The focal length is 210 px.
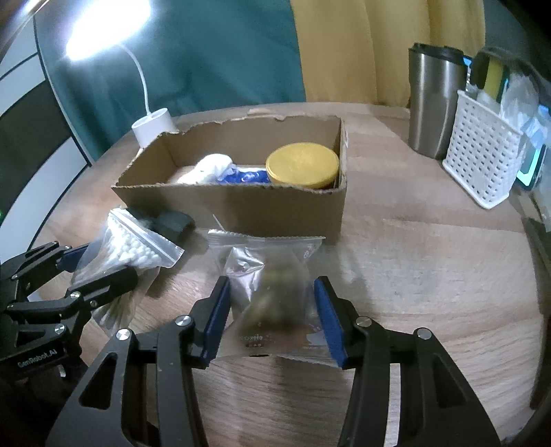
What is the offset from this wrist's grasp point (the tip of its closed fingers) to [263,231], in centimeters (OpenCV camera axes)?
(-1.0, -3.0, 6.0)

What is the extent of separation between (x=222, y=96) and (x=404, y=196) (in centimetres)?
47.4

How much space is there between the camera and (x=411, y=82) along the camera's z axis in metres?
0.194

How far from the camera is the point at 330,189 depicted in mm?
144

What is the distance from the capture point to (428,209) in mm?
183

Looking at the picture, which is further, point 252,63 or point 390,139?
point 252,63

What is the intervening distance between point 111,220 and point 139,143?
13.26 inches

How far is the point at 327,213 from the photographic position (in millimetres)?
147

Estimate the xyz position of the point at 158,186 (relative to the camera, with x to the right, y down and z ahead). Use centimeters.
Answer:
(-10.4, -3.4, 16.7)

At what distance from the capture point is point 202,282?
17.9 centimetres

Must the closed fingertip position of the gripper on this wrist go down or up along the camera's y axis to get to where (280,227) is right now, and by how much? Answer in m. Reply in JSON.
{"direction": "up", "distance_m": 0.034}

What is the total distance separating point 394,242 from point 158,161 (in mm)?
317

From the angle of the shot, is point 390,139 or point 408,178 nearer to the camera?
point 408,178

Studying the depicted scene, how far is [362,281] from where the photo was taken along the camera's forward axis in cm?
15.4

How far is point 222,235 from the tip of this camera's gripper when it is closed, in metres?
0.044

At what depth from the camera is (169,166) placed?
0.294 meters

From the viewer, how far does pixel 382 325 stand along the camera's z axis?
5.05 inches

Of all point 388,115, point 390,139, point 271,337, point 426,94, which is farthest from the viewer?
point 388,115

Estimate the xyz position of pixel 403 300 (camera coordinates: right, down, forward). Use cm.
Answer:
(10.1, 5.9, 13.6)

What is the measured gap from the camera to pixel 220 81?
1.366 ft

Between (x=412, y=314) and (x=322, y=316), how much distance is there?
92 mm

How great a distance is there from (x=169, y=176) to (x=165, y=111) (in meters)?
0.185

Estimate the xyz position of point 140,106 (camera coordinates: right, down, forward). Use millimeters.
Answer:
(-425, -374, 493)

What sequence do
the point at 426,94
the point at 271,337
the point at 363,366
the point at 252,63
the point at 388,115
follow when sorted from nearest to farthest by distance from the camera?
the point at 363,366 → the point at 271,337 → the point at 426,94 → the point at 388,115 → the point at 252,63

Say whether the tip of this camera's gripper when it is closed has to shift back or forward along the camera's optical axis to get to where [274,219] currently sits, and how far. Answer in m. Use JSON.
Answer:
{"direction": "forward", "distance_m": 0.041}

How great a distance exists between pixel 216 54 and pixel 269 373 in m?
0.558

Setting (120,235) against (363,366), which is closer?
(363,366)
